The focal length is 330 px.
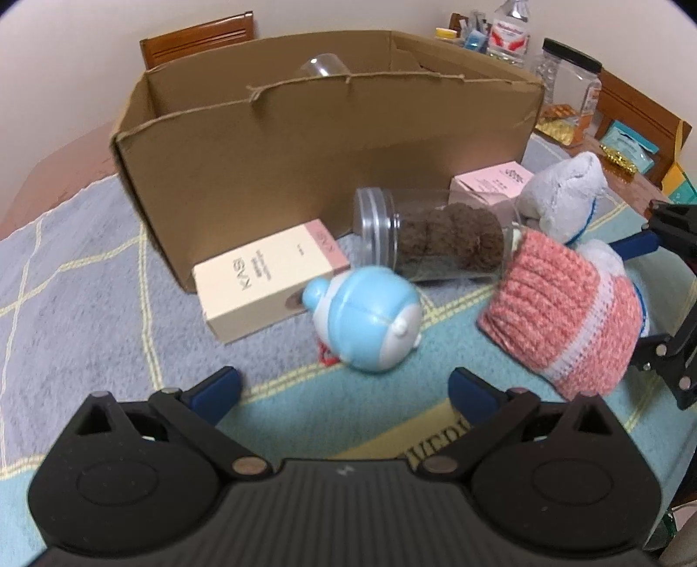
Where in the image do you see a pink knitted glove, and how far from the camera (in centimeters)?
(562,309), 12.9 centimeters

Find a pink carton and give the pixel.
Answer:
[492, 179]

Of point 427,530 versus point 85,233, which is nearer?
point 427,530

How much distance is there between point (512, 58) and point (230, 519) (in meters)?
0.576

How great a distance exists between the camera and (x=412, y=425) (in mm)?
140

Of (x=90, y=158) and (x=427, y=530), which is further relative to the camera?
(x=90, y=158)

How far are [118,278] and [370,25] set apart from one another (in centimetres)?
136.4

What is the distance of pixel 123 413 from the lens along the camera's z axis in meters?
0.075

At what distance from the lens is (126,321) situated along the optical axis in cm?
17.1

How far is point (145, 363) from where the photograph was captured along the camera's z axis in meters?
0.154

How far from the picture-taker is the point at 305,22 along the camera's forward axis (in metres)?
0.888

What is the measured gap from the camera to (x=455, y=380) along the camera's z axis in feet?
0.434

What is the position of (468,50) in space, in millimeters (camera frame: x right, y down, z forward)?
(118, -233, 229)

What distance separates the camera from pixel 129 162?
0.358 ft

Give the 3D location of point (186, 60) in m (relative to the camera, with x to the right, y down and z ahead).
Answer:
(-0.157, -0.230, 0.230)

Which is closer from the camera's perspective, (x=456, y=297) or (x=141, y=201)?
(x=141, y=201)

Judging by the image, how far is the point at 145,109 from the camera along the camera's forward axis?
0.190 meters

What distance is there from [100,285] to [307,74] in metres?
0.245

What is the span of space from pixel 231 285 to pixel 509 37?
0.516 m

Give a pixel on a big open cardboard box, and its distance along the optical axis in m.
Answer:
(304, 144), 0.144 m
